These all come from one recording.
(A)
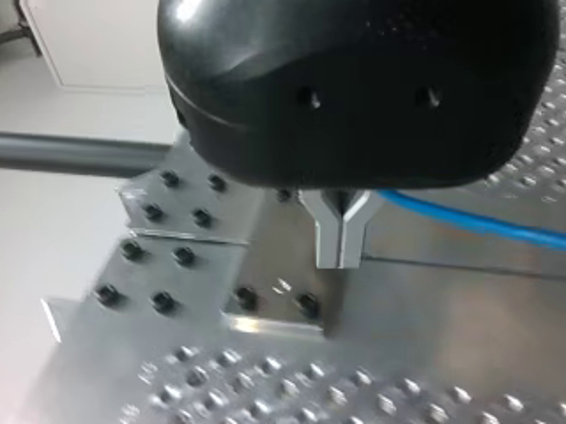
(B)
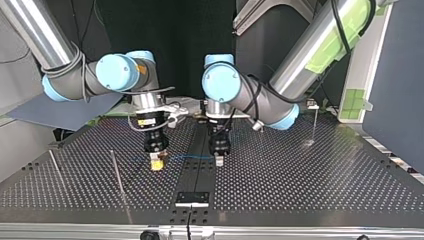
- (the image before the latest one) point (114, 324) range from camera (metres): 0.261
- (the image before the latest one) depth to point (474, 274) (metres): 0.260
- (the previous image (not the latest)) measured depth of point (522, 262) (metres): 0.263
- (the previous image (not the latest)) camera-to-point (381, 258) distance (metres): 0.274
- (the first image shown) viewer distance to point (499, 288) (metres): 0.252
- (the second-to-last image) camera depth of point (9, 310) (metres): 1.189
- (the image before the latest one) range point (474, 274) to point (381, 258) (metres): 0.046
